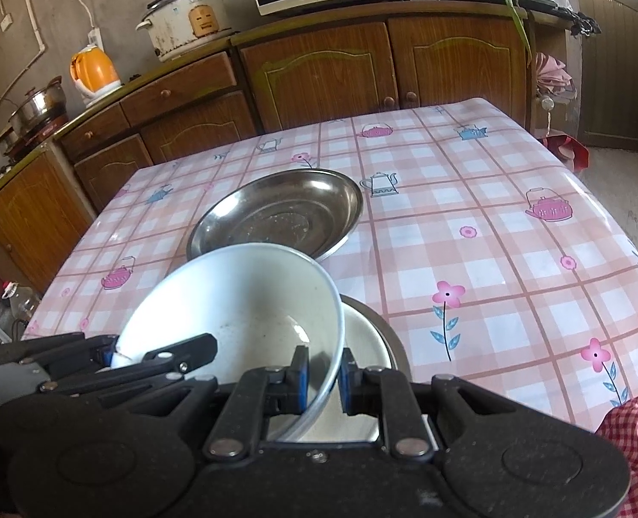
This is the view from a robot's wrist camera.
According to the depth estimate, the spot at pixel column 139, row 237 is forty-eight centimetres from the camera.
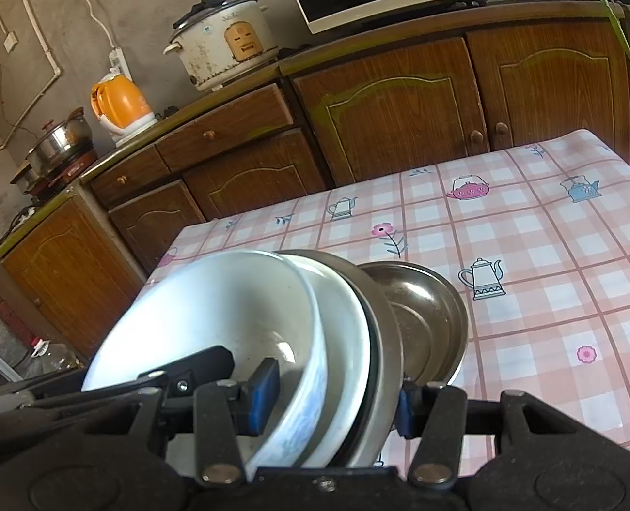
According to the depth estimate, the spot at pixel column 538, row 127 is sixty-three centimetres from the camera.
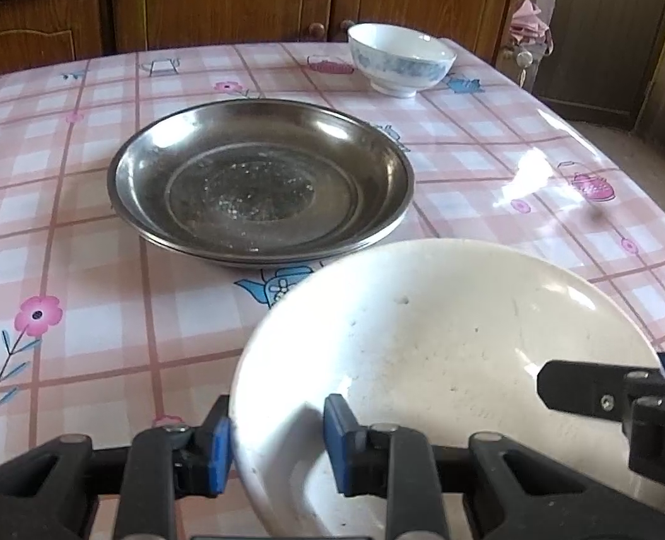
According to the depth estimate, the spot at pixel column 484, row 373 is eighteen centimetres from the camera.
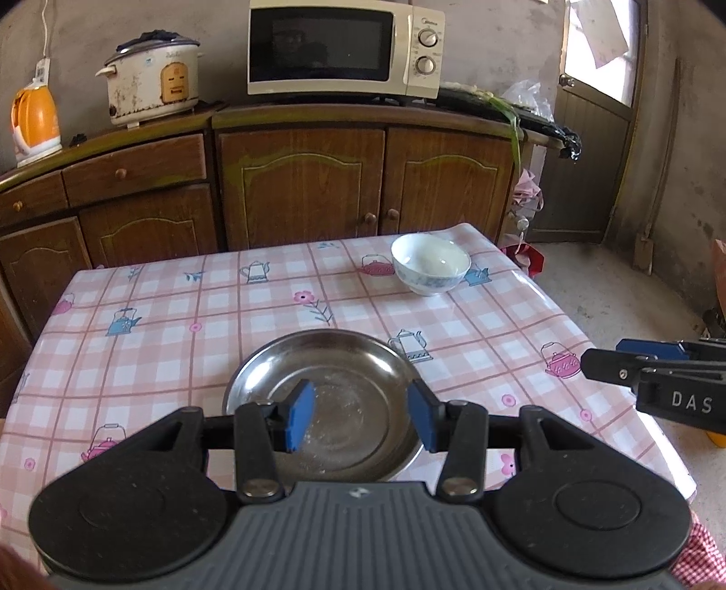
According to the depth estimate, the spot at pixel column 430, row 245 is fifty-seven centimetres from the camera.
